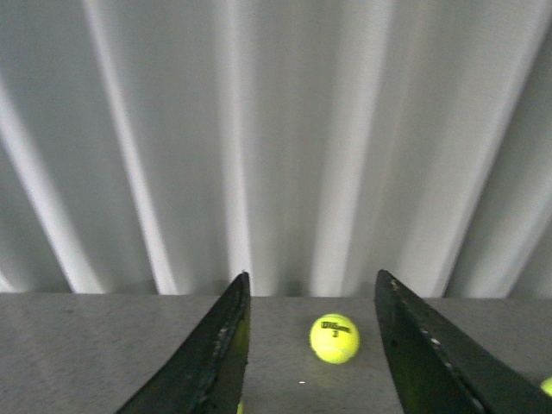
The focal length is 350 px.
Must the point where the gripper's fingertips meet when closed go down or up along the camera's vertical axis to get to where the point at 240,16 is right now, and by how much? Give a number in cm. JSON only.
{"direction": "up", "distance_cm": 22.9}

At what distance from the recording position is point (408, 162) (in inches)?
19.38

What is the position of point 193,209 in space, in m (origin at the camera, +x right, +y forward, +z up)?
(-0.128, 0.536, 0.004)

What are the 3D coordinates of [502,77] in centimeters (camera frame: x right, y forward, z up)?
(26.6, 40.0, 15.8)

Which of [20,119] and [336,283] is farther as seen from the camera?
[336,283]

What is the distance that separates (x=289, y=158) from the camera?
0.484 metres

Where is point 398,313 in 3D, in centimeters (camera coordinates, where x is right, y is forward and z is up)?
(3.0, 8.3, -2.5)

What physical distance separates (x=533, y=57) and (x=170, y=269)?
22.48 inches

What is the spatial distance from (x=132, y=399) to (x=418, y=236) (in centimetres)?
55.3

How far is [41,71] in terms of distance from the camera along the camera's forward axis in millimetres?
411

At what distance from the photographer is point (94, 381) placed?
0.469 meters

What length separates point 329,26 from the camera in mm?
398

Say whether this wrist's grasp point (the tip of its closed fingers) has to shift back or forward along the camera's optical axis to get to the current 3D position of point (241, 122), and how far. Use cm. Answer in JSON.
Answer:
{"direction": "forward", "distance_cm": 32.2}

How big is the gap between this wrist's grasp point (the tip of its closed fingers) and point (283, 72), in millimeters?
369

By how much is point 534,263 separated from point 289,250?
1.406ft

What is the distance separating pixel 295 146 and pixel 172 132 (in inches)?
6.53

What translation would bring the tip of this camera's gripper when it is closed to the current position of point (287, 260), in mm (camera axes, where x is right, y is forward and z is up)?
(12, 495, -62)

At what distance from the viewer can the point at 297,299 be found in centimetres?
62.3

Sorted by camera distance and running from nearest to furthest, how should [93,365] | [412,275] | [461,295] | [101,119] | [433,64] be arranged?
[433,64]
[101,119]
[93,365]
[412,275]
[461,295]

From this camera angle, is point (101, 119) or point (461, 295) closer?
point (101, 119)

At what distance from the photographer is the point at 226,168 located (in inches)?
18.97

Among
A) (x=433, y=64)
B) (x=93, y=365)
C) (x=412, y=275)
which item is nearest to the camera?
(x=433, y=64)

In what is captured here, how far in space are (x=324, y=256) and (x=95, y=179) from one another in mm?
378

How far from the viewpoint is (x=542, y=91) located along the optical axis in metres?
0.426

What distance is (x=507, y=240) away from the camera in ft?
1.763

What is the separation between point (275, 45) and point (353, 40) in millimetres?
90

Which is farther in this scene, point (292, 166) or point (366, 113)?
point (292, 166)
